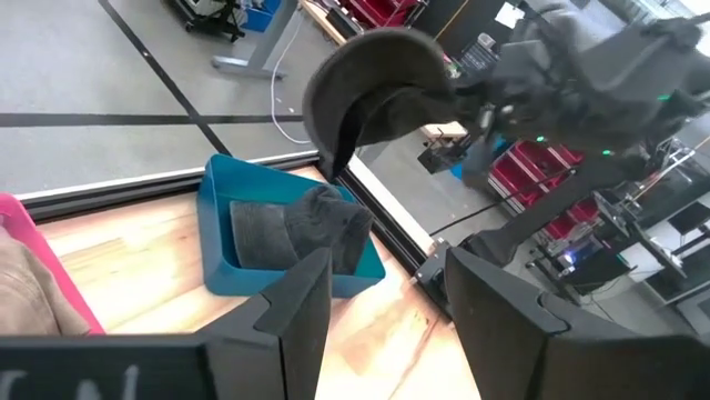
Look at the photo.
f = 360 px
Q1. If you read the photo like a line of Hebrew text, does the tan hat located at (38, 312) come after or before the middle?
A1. After.

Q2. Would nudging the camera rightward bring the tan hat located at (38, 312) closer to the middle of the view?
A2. No.

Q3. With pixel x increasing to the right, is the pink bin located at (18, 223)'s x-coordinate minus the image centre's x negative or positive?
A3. Negative.

